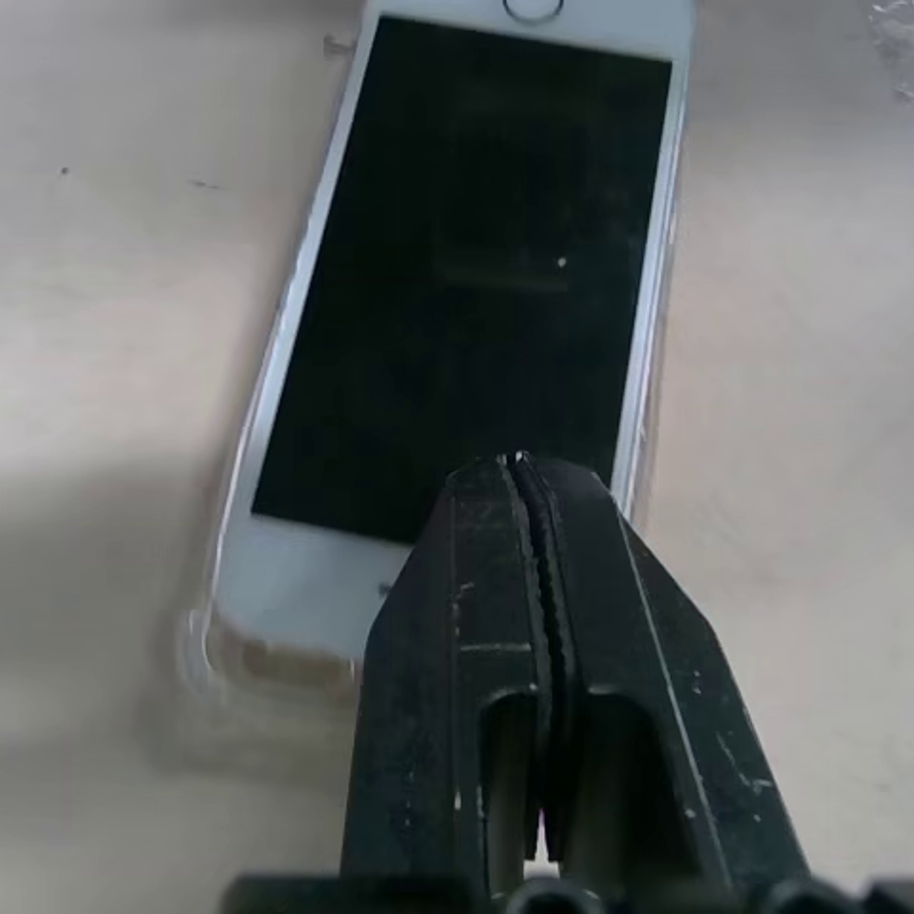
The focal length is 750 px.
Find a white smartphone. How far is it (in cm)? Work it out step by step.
Location: (469, 315)
Edge pixels: (289, 286), (652, 355)
Apparent span = √((652 - 289)² + (355 - 286)²) = 369 px
Physical span ≈ 5.6 cm
Distance from the camera = focal length × physical span / apparent span = 750 × 5.6 / 369 = 11.4 cm
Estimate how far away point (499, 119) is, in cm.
12.1
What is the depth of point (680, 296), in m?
0.12
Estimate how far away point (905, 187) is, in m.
0.12
